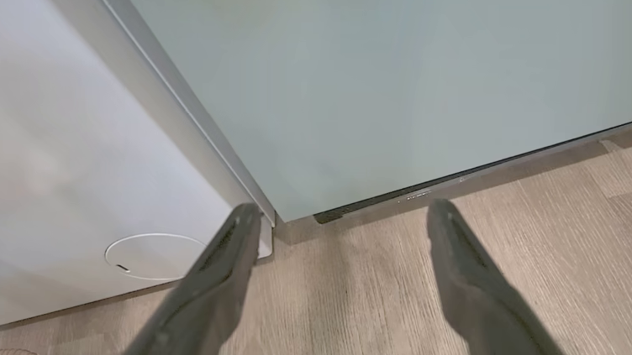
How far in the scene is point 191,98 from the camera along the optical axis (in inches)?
12.03

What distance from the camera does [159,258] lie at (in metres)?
0.47

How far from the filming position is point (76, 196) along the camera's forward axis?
0.37m

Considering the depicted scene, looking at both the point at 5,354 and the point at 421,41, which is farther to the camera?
the point at 5,354

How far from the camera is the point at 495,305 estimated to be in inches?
2.88

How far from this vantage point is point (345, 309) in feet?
1.55

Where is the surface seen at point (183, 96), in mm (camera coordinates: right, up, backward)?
(-95, 59, -300)

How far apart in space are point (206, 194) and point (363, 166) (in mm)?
150

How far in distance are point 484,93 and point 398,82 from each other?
8.3cm

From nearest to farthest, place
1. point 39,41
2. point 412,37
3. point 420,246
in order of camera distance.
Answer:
point 39,41 → point 412,37 → point 420,246

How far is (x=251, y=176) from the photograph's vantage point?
39.5 cm

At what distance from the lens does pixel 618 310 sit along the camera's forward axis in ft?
1.28

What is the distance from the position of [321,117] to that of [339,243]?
23.0 cm

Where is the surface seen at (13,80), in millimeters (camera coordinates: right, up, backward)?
(-192, 62, -263)

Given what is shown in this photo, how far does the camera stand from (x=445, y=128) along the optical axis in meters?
0.37

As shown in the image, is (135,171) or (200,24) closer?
(200,24)

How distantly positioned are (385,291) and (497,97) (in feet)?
0.81
